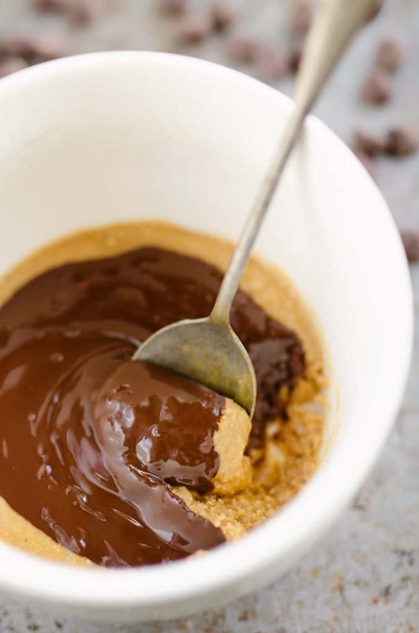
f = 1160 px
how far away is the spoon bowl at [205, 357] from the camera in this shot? 34.4 centimetres
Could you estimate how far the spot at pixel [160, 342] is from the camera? 34.6 centimetres
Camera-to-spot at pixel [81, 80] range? 33.2 centimetres
